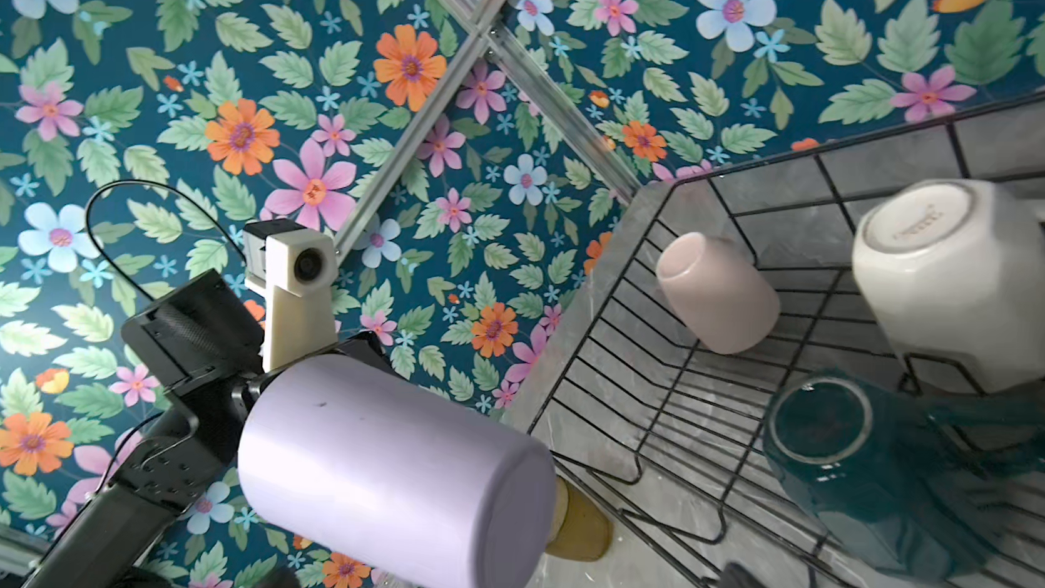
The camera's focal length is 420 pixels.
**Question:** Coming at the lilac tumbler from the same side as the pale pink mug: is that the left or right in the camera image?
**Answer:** Right.

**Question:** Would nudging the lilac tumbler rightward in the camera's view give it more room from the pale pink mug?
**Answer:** No.

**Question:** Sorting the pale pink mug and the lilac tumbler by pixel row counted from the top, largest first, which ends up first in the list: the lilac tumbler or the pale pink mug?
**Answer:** The lilac tumbler.

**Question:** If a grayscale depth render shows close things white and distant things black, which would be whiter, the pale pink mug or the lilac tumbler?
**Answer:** The lilac tumbler.

